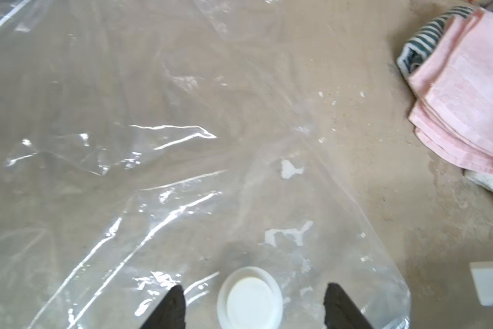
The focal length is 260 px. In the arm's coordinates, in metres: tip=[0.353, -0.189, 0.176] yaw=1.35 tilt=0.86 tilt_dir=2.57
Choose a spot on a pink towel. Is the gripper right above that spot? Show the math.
Pink towel: pixel (473, 84)
Going straight down, the gripper lands at: (193, 267)
Error right in the picture ≈ 0.365 m
Error up in the picture ≈ 0.222 m
Picture right, in the arm's axes = (cos(yaw), sin(yaw)) = (cos(1.35), sin(1.35)) = (0.219, 0.976)
Picture up, in the arm's axes = (-sin(yaw), cos(yaw)) = (-0.976, 0.219)
Move = error right × picture right + error up × picture up = 0.365 × (0.219, 0.976) + 0.222 × (-0.976, 0.219) = (-0.137, 0.405) m
New position = tip + move = (0.353, -0.189) + (-0.137, 0.405) = (0.216, 0.216) m
Distance to move = √((-0.137)² + 0.405²) = 0.428 m
Lined up (within 0.02 m)? 0.428 ≥ 0.02, so no
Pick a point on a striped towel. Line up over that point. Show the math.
Striped towel: pixel (419, 47)
Going straight down, the gripper lands at: (193, 267)
Error right in the picture ≈ 0.298 m
Error up in the picture ≈ 0.279 m
Picture right, in the arm's axes = (cos(yaw), sin(yaw)) = (cos(1.35), sin(1.35)) = (0.219, 0.976)
Picture up, in the arm's axes = (-sin(yaw), cos(yaw)) = (-0.976, 0.219)
Move = error right × picture right + error up × picture up = 0.298 × (0.219, 0.976) + 0.279 × (-0.976, 0.219) = (-0.207, 0.352) m
New position = tip + move = (0.353, -0.189) + (-0.207, 0.352) = (0.146, 0.163) m
Distance to move = √((-0.207)² + 0.352²) = 0.408 m
Lined up before moving (within 0.02 m)? 0.408 ≥ 0.02, so no
